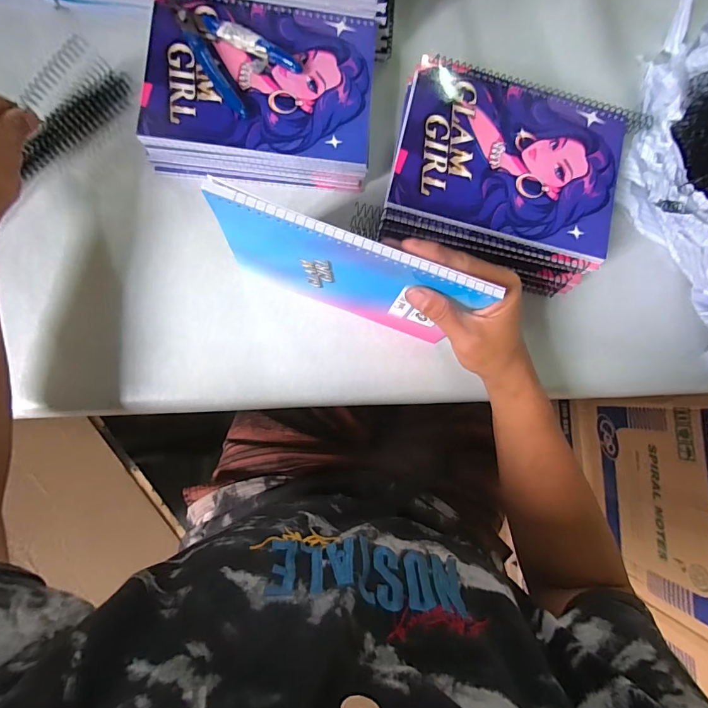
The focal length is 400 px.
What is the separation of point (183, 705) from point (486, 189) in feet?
1.263

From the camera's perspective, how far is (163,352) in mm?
370

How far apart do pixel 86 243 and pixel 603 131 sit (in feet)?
1.595

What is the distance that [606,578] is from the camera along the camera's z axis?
303 mm

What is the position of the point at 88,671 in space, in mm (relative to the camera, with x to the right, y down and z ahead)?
(-113, 135, 171)

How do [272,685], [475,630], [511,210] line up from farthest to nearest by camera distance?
[511,210] → [475,630] → [272,685]

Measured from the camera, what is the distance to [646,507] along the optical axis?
609mm

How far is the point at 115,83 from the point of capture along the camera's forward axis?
386 millimetres

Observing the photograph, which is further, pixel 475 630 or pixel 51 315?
pixel 51 315

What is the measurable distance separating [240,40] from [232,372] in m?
0.289

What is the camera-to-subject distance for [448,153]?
35.0cm

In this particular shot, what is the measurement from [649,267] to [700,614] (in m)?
0.470

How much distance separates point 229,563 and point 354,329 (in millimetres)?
221

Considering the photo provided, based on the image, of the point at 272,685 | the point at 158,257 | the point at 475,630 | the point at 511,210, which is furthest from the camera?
the point at 158,257

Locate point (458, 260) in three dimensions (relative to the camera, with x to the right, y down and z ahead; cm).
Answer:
(6.7, -5.9, 25.6)

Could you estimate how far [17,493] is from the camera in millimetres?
477

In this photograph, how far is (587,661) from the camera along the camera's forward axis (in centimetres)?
21.2

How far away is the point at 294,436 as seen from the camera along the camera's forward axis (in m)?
0.479

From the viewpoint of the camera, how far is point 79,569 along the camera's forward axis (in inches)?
19.24

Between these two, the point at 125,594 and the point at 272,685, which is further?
the point at 125,594

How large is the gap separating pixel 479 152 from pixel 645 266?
0.231 m

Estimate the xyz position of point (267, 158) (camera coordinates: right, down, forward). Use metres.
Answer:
(-0.078, -0.176, 0.365)
